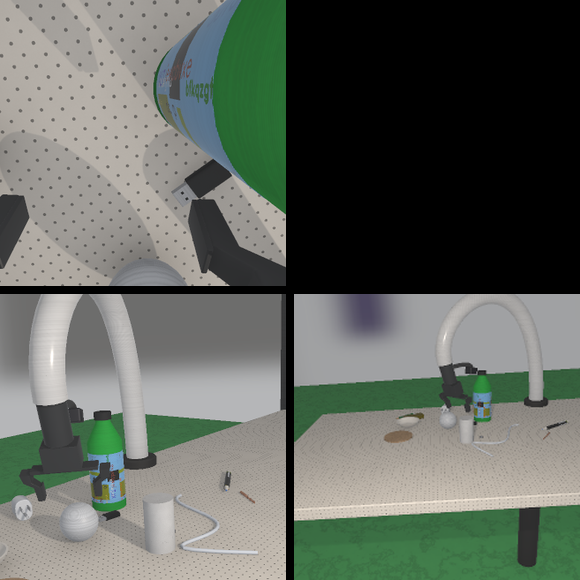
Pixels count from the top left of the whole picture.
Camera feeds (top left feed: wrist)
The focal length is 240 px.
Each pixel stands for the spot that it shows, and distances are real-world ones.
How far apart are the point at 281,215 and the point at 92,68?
0.17 metres

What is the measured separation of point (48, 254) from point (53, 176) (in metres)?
0.06

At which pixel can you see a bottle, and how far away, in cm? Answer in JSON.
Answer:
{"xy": [254, 98], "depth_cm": 3.4}

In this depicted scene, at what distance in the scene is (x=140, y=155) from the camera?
156mm

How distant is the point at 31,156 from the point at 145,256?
0.354 feet

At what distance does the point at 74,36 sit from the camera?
0.14 m

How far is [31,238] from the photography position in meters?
0.16

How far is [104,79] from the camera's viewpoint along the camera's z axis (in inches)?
5.65

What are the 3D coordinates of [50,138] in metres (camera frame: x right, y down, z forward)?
(-0.060, -0.003, 0.149)

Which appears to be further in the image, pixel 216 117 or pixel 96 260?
pixel 96 260

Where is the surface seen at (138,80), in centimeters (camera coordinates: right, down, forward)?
(-0.3, -3.8, 14.5)

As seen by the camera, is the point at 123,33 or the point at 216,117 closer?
the point at 216,117

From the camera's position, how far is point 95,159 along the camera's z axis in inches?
6.07

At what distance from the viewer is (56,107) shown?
14.5 centimetres

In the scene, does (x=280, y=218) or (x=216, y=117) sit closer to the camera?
(x=216, y=117)

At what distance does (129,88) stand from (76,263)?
0.428ft

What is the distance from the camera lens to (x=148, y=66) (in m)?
0.14

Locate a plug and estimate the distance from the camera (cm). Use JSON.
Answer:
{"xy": [201, 182], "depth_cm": 15.5}

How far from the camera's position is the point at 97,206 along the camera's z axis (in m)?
0.16
